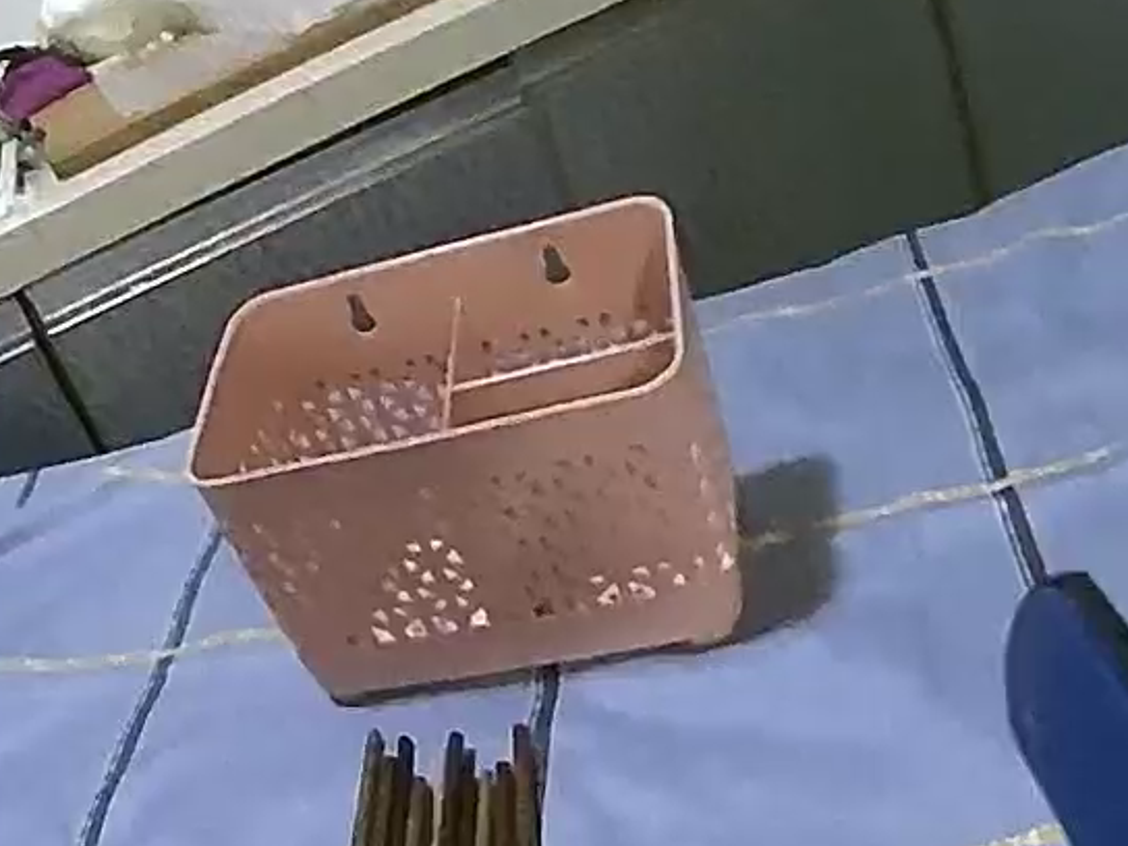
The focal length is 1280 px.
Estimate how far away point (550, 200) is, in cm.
92.4
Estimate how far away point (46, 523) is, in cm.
61.4
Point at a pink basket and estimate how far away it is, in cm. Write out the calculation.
Position in the image: (461, 461)
Edges: (222, 530), (716, 408)
Apparent span = √((716 - 222)² + (530 - 408)²) = 509 px
Physical span ≈ 16.0 cm
Depth = focal length · physical span / apparent span = 1280 · 16.0 / 509 = 40.2 cm
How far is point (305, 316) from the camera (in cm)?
46.4
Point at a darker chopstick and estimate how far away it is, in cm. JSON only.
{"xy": [529, 788], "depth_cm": 36.3}
